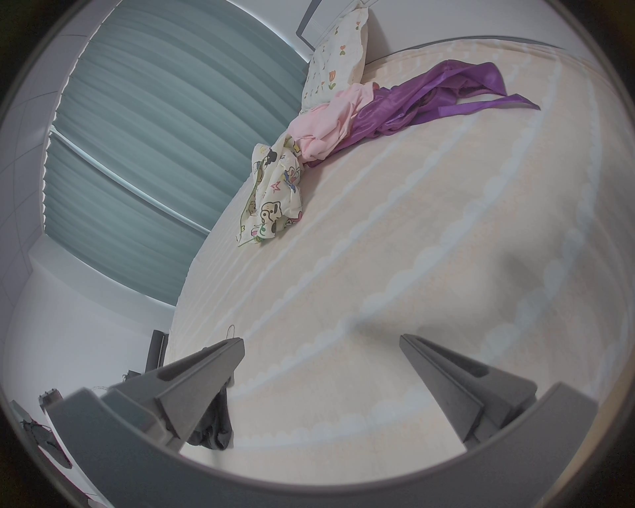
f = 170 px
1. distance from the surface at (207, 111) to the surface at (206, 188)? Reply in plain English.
Going straight from the surface at (207, 111) to the surface at (206, 188) covers 665 millimetres.
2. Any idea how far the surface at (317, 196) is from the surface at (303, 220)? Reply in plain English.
In the real scene, the surface at (317, 196) and the surface at (303, 220) are separated by 48 millimetres, point to point.
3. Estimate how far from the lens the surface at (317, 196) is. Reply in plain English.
The z-distance from the camera to the surface at (317, 196) is 278 millimetres.
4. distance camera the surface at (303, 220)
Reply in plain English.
In this image, the depth of the surface at (303, 220) is roughly 274 millimetres.
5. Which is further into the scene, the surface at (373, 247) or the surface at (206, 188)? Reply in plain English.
Of the surface at (373, 247) and the surface at (206, 188), the one with the larger depth is the surface at (206, 188).
